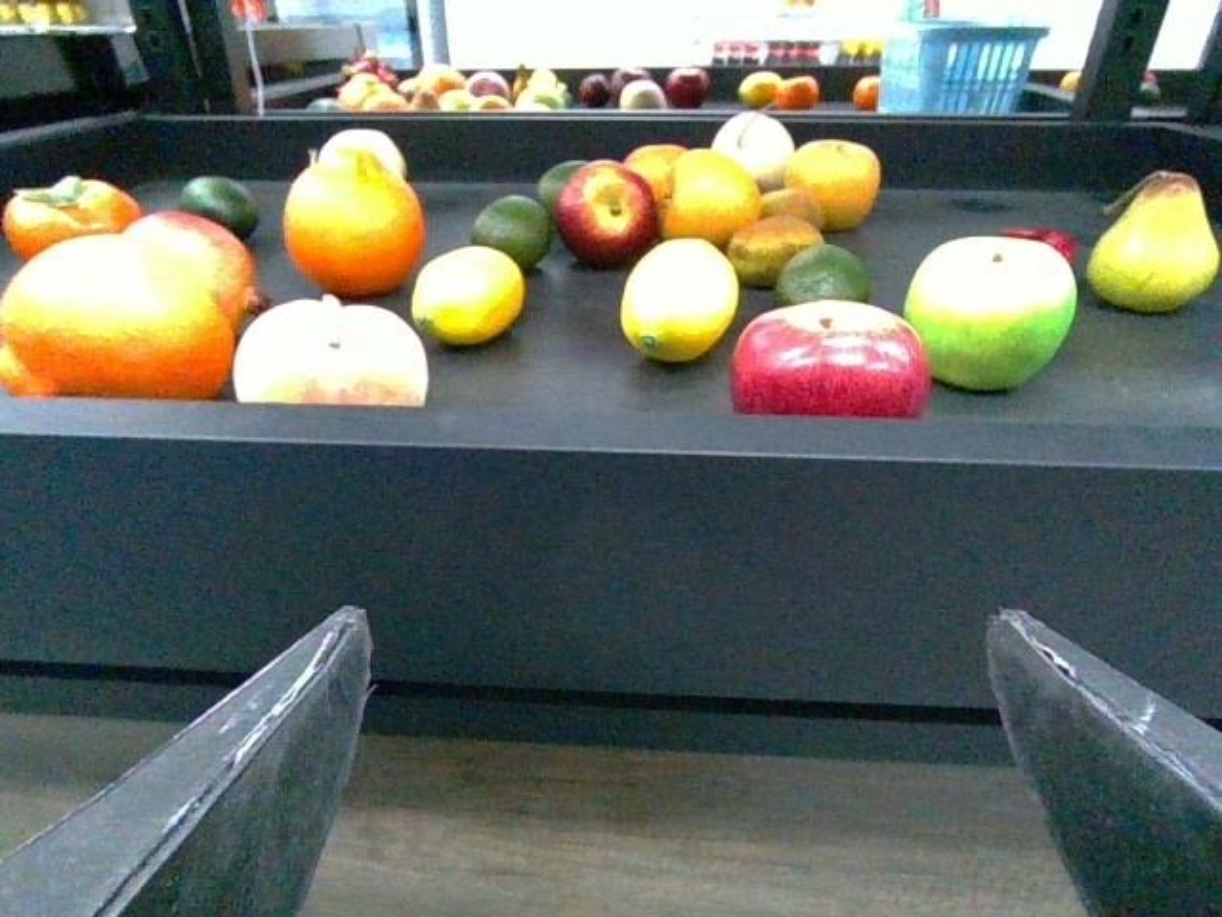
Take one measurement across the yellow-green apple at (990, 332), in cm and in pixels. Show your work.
True size ≈ 7.9 cm
Endpoints: (990, 237), (990, 390)
Size in pixels = 390 − 237 = 153 px
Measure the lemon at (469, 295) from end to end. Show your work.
True size ≈ 6.7 cm
Endpoints: (413, 295), (524, 295)
Size in pixels = 524 − 413 = 111 px
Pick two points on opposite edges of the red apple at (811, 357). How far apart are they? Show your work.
True size ≈ 8.0 cm
Endpoints: (732, 355), (926, 361)
Size in pixels = √((926 − 732)² + (361 − 355)²) = 194 px
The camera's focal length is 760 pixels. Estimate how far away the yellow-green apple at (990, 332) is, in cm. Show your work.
Distance from the camera = focal length × true size ÷ size in pixels = 760 × 7.9 ÷ 153 = 39.2 cm
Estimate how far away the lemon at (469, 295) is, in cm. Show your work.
Distance from the camera = focal length × true size ÷ size in pixels = 760 × 6.7 ÷ 111 = 45.9 cm
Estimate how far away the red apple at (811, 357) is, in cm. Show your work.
Distance from the camera = focal length × true size ÷ size in pixels = 760 × 8.0 ÷ 194 = 31.3 cm
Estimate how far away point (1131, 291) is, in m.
0.502
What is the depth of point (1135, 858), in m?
0.076
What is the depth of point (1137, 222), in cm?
50.3
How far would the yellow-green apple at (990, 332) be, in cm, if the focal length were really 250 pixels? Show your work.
Distance from the camera = focal length × true size ÷ size in pixels = 250 × 7.9 ÷ 153 = 12.9 cm
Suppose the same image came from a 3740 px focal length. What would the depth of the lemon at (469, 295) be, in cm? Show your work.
Distance from the camera = focal length × true size ÷ size in pixels = 3740 × 6.7 ÷ 111 = 225.7 cm
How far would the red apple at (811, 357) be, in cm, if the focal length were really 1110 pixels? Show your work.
Distance from the camera = focal length × true size ÷ size in pixels = 1110 × 8.0 ÷ 194 = 45.8 cm
